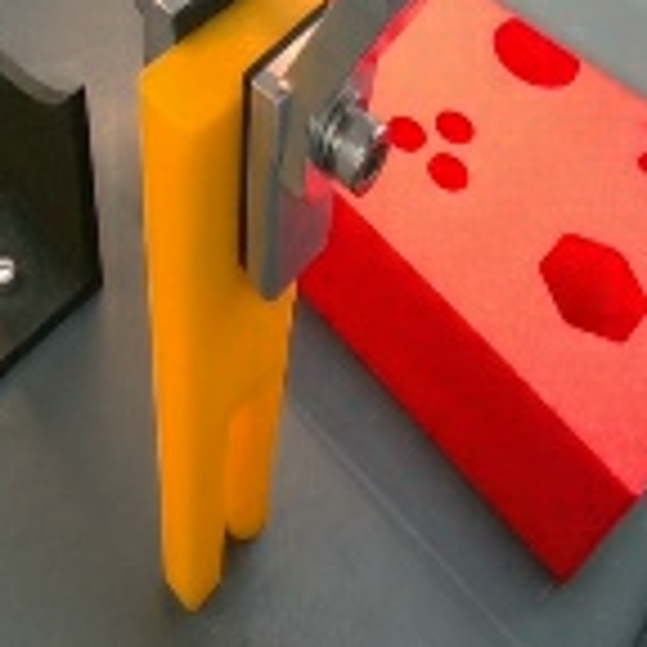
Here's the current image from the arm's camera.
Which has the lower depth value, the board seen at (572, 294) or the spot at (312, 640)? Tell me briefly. The spot at (312, 640) is nearer.
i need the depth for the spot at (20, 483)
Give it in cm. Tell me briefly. About 23 cm.
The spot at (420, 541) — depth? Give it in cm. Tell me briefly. It's 25 cm away.
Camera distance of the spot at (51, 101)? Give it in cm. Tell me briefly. Roughly 23 cm from the viewpoint.
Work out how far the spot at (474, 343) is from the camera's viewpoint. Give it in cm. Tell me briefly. Estimated at 24 cm.
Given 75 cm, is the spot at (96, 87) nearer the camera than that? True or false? True
